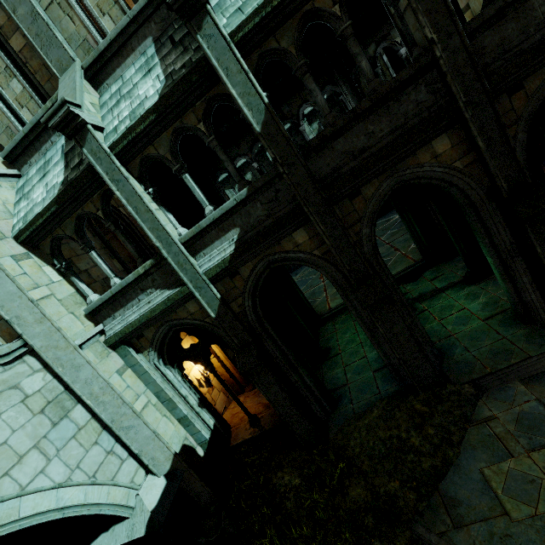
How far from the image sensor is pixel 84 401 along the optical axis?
595 cm

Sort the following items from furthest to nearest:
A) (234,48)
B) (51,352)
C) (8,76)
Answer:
(8,76) > (51,352) > (234,48)

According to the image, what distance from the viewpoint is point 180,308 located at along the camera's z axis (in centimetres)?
688

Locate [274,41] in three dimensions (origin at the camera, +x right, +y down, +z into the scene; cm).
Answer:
(4, -434, 511)

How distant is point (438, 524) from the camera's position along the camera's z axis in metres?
4.47

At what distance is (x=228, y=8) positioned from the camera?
5121mm

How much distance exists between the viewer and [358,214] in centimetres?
576

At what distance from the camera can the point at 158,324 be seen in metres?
7.09

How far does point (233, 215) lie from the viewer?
6035 millimetres

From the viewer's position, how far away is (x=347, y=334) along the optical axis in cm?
1049

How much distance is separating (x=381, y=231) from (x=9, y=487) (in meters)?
19.1

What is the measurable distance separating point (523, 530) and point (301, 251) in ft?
18.1

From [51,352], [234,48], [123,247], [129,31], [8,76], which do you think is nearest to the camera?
[234,48]

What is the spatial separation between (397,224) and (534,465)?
49.5ft

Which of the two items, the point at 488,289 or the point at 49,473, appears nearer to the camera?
the point at 49,473

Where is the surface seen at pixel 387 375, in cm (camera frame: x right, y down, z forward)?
(319, 286, 759)

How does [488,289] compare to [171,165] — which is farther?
[488,289]

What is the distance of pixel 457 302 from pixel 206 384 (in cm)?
864

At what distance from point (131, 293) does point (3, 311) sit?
234 centimetres

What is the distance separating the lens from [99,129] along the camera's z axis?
589cm

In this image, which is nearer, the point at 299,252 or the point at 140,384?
the point at 299,252

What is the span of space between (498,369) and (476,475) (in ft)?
7.43

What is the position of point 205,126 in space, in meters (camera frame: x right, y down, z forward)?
(-1.38, -3.03, 5.64)
